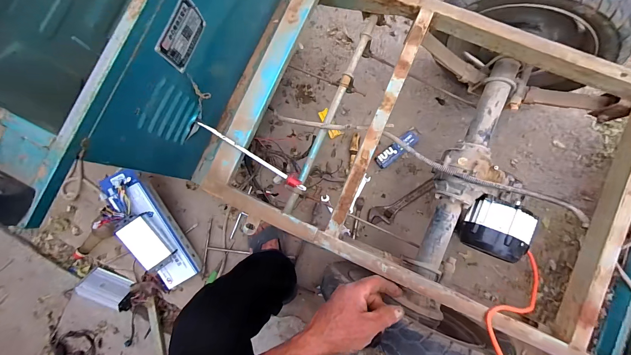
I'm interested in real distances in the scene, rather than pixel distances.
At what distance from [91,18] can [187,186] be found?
1.685 feet

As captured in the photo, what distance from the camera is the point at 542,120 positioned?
904mm

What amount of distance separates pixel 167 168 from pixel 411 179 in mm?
703

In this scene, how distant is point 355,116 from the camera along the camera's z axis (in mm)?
970

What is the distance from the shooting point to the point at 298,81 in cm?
99.2

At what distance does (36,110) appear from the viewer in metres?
0.557

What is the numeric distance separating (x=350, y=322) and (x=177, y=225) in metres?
0.750

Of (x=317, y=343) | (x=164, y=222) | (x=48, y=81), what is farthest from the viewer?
(x=164, y=222)

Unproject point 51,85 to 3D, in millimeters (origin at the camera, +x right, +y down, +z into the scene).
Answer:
(-539, -188, 574)

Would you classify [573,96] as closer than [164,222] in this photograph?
Yes

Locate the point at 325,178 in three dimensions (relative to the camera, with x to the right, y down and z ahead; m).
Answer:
(0.033, 0.002, 0.932)

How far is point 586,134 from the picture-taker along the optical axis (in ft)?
2.931

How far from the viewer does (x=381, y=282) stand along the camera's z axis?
402 mm

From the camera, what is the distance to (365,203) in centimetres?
91.5

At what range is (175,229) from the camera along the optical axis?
0.893m

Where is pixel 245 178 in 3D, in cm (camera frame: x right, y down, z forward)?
(-23.5, 0.2, 94.7)

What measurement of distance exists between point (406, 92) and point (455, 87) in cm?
16.9

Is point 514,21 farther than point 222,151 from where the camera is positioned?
Yes

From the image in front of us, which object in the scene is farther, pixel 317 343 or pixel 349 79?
pixel 349 79

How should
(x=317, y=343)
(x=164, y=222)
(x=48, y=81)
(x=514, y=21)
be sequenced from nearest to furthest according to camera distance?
(x=317, y=343), (x=48, y=81), (x=514, y=21), (x=164, y=222)

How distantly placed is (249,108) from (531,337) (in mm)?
714

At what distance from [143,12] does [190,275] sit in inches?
29.61

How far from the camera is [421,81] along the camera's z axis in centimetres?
93.6
